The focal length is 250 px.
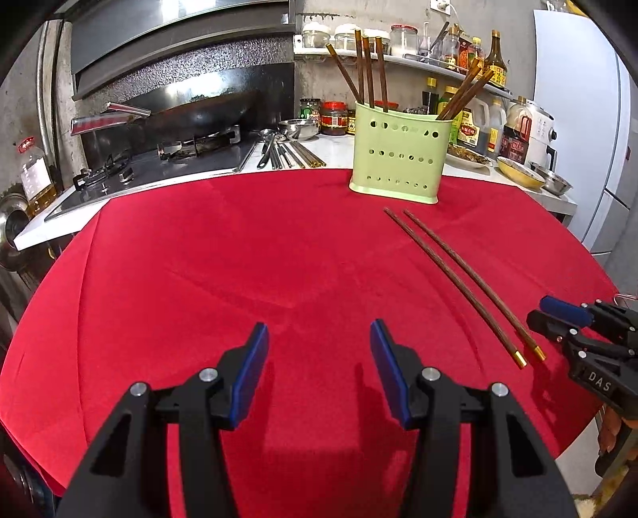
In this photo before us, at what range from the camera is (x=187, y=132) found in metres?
0.457

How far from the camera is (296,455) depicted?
0.111 m

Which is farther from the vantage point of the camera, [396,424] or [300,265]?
[300,265]

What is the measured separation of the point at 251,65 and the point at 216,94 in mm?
152

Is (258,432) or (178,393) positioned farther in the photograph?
(258,432)

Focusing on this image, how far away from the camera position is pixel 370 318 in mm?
187

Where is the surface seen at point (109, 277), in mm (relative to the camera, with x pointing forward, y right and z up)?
(213, -247, -11)

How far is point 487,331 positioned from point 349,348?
4.92 inches

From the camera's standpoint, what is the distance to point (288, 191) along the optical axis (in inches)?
13.94

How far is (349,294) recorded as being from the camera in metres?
0.205

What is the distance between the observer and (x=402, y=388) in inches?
2.76

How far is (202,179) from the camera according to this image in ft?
1.328

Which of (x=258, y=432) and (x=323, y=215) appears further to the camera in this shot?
(x=323, y=215)

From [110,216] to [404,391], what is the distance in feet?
1.650

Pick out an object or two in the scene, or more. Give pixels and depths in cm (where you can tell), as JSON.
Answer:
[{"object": "white fridge", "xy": [578, 120]}, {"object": "green perforated holder", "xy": [399, 154], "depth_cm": 30.5}, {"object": "yellow bowl", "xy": [520, 171]}, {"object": "wok", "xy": [199, 116], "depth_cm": 42.2}, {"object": "steel bowl", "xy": [552, 181]}, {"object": "red tablecloth", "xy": [239, 259], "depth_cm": 23.7}]

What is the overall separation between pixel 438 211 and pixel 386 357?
30.4cm

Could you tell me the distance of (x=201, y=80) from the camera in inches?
22.70

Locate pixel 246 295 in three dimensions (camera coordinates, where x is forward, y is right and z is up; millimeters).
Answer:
(203, -61, -23)
